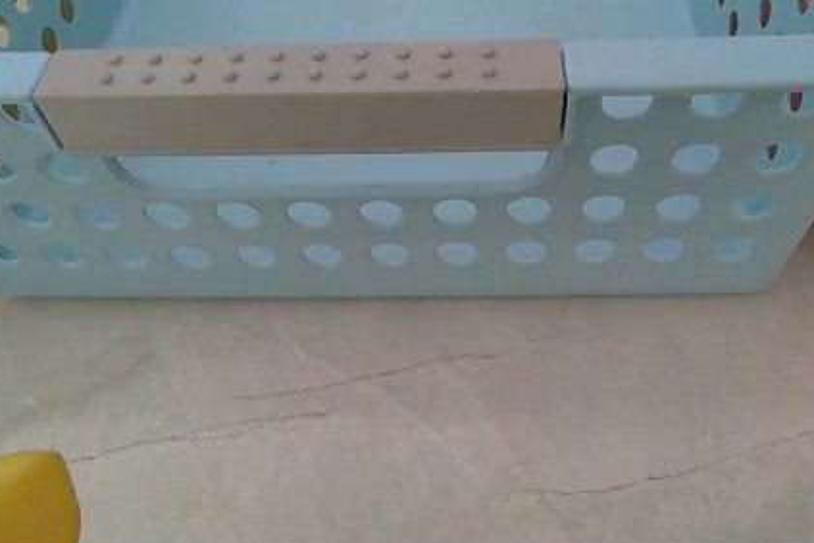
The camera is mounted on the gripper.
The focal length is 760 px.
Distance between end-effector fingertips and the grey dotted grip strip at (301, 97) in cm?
Distance is 5.7 cm.

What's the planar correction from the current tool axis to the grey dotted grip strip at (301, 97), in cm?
The gripper should go 2.2 cm to the left and 3.8 cm up.

